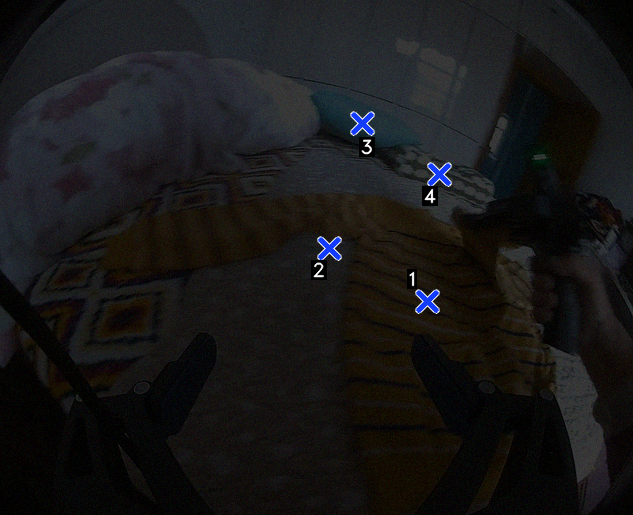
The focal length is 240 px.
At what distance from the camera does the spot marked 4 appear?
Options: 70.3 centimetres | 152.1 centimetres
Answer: 70.3 centimetres
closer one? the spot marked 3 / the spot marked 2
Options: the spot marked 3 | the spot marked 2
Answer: the spot marked 2
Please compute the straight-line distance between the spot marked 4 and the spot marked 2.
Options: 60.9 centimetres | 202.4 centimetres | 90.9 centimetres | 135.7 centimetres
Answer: 60.9 centimetres
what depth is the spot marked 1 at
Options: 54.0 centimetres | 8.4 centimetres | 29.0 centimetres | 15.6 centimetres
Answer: 29.0 centimetres
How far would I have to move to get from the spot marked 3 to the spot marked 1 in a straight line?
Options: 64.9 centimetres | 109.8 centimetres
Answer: 64.9 centimetres
